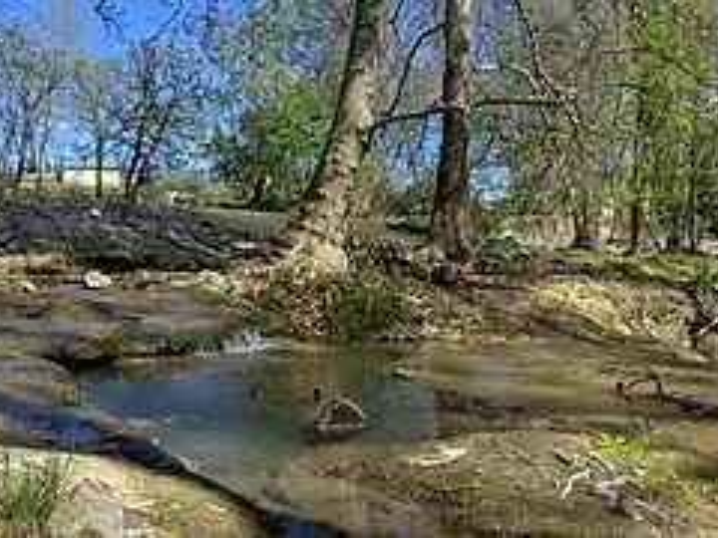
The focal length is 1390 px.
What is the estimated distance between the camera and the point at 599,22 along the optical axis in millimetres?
13747

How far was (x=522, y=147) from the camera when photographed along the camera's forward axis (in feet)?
48.4

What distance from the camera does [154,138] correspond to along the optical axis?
4535 centimetres

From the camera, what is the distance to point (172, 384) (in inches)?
342

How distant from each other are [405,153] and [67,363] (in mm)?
11413

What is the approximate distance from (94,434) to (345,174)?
7.39 metres

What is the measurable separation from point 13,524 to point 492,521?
72.3 inches

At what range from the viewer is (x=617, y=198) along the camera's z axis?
24399 mm

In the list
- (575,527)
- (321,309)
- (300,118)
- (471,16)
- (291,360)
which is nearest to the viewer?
(575,527)

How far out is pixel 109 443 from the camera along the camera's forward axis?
6019mm

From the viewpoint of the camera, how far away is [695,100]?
13709mm

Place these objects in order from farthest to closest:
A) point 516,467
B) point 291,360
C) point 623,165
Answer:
point 623,165 > point 291,360 > point 516,467

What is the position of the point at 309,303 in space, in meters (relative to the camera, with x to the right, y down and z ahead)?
(-0.41, 0.30, 12.27)

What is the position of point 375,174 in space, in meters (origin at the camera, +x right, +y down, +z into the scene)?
(0.32, -1.72, 25.62)

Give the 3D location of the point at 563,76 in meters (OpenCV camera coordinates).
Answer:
(2.10, -1.99, 14.13)

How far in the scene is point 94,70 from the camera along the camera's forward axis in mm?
46539

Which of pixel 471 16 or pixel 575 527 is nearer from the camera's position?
pixel 575 527

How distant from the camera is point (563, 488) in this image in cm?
550

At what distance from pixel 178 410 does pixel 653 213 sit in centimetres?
3161

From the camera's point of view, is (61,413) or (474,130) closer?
(61,413)

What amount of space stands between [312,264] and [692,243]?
26.1 metres

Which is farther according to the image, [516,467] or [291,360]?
[291,360]

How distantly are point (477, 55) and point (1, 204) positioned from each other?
6.71 meters
